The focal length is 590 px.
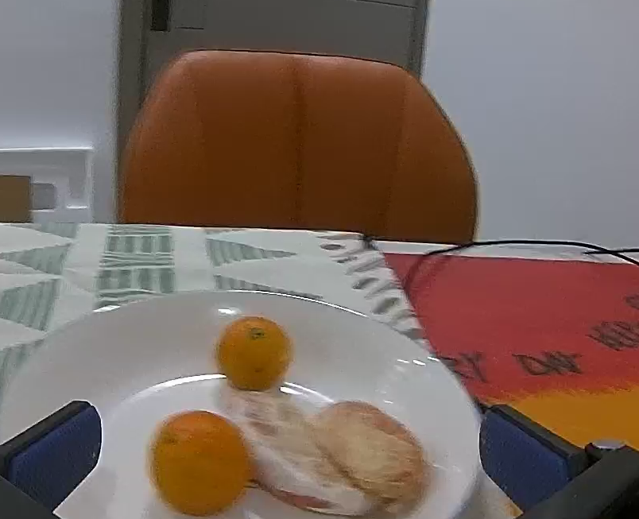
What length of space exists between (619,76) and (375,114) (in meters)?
0.45

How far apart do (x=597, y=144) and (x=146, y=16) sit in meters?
1.23

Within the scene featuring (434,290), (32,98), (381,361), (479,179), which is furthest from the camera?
(32,98)

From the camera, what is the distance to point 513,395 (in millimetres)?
344

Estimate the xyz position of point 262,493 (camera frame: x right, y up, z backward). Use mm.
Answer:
(-23, -99, -237)

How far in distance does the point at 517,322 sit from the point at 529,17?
3.143 ft

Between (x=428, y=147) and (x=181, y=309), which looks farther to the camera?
(x=428, y=147)

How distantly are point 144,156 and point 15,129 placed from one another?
1.16m

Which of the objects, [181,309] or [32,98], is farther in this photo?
[32,98]

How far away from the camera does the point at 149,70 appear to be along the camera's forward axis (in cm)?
159.2

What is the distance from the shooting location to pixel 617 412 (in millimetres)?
332

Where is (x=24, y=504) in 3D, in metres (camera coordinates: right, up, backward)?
(-0.039, -0.033, -0.067)

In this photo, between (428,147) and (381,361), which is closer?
(381,361)

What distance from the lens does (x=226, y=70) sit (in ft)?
2.51

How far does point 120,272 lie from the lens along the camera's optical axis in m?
0.43

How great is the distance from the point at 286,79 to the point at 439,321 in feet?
1.64

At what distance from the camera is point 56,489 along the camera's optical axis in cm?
10.2

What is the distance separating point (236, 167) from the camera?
30.12 inches

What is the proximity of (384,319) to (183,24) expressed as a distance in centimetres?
144.0

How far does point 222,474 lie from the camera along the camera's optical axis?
0.21 metres

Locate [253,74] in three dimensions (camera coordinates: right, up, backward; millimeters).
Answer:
(-89, 254, -784)

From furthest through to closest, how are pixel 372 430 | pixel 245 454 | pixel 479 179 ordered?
pixel 479 179, pixel 372 430, pixel 245 454

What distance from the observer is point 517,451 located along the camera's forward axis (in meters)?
0.11
